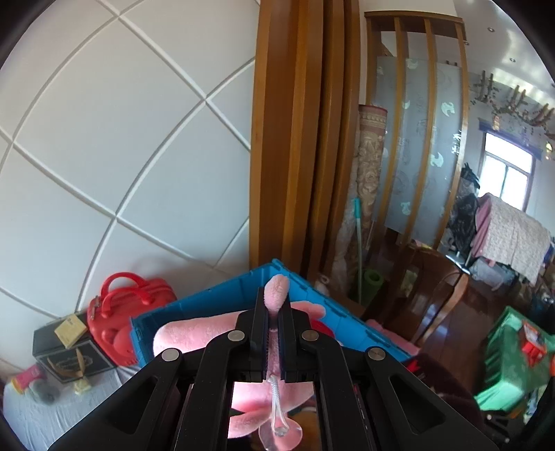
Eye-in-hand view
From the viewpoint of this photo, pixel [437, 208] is 102.1 centimetres away.
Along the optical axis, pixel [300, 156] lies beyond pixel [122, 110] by 28.2 centimetres.
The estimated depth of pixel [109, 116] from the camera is 36.2 centimetres.
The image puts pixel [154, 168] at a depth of 51.7 centimetres.
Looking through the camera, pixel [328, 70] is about 58.7 centimetres away.
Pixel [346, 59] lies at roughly 62.6 centimetres from the camera.
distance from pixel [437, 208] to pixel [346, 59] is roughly 98.3 centimetres
